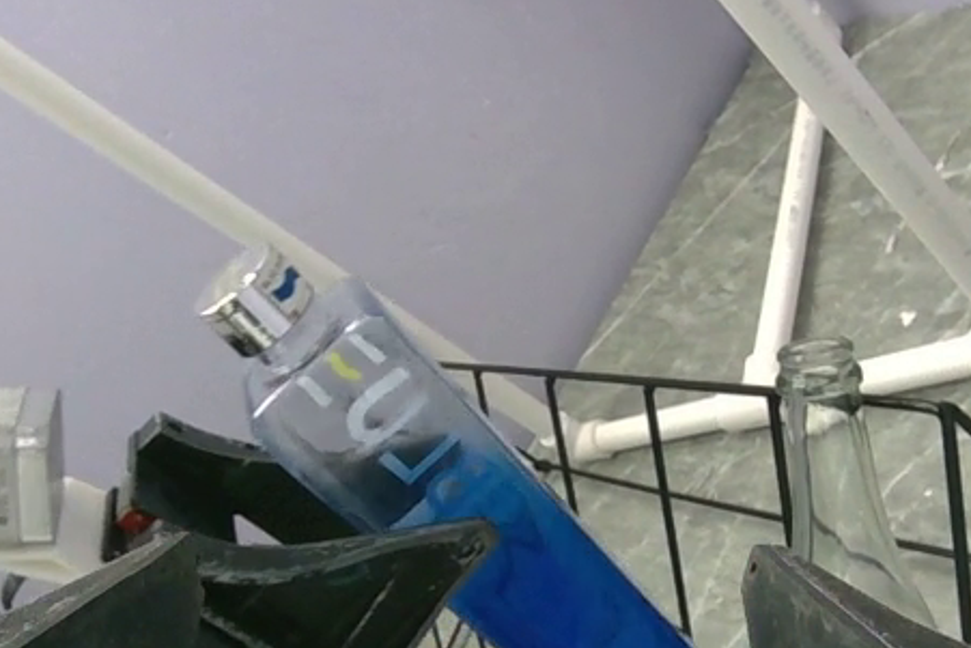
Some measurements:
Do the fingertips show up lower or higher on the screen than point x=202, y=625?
higher
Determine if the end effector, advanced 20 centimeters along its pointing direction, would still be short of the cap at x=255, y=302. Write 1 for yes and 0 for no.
0
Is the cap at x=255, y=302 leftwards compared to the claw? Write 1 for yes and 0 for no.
1
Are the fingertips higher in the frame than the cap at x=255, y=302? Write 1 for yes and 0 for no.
0
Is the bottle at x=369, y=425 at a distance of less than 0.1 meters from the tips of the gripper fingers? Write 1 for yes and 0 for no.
0
